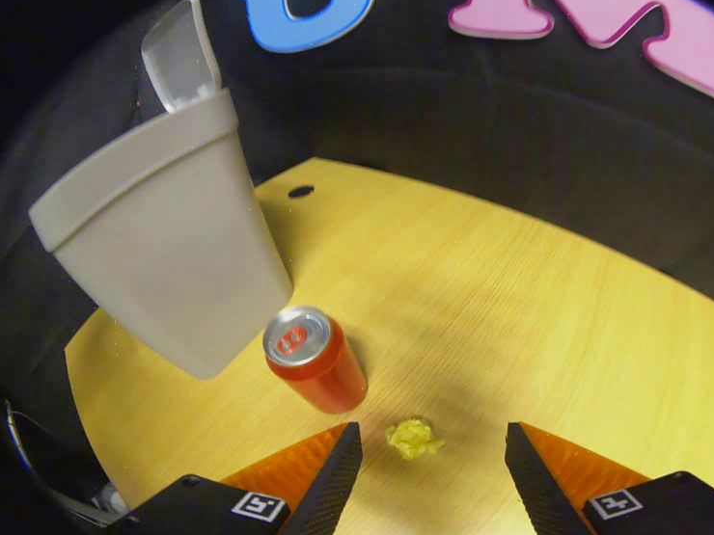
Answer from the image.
What's the camera depth reading for the crumpled paper (centimetres)? Roughly is fine. 24
